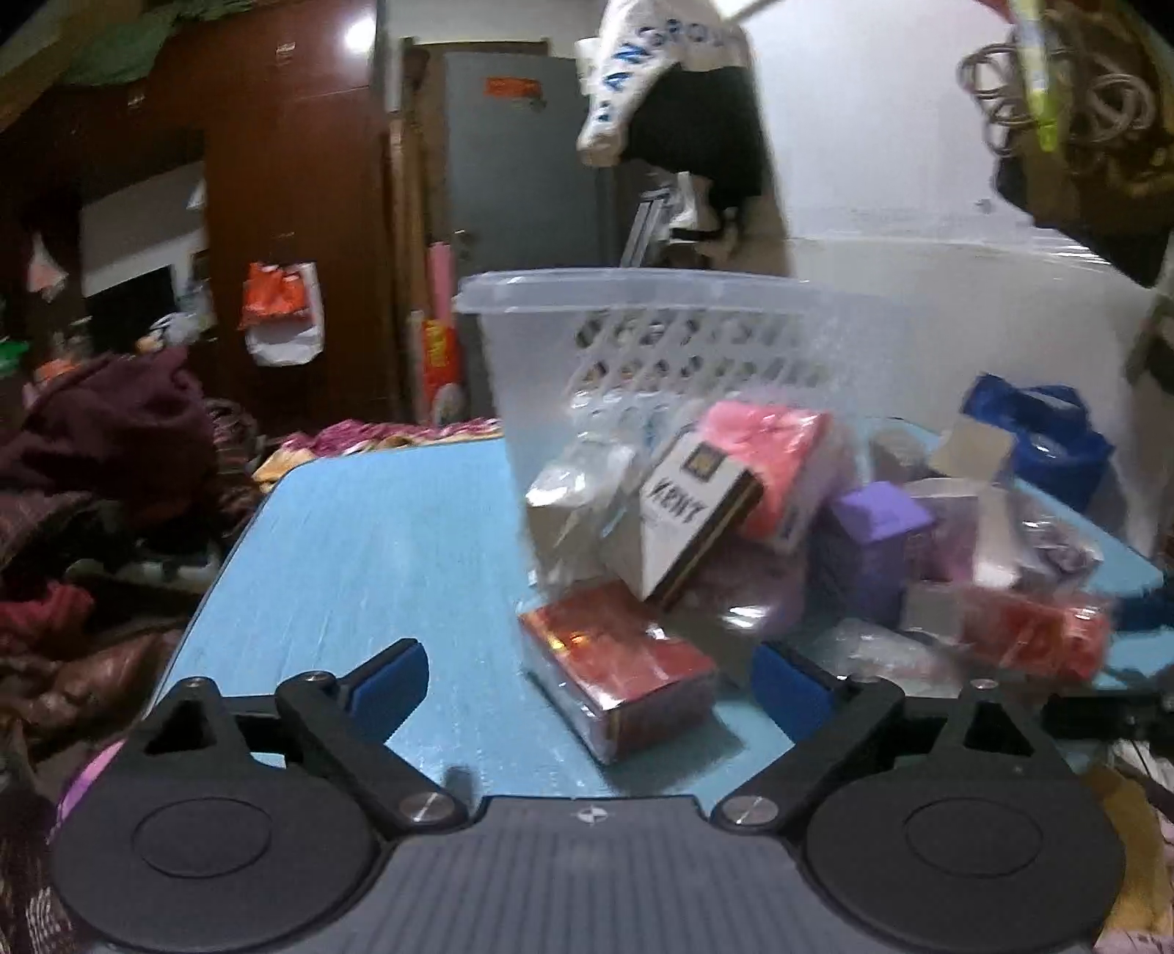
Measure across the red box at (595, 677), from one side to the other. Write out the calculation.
Physical span ≈ 4.3 cm
Edges: (557, 707), (661, 627)
Span in pixels = √((661 - 557)² + (707 - 627)²) = 131 px
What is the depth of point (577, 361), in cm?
24.4
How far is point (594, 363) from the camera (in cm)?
24.5
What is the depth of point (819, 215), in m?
1.01
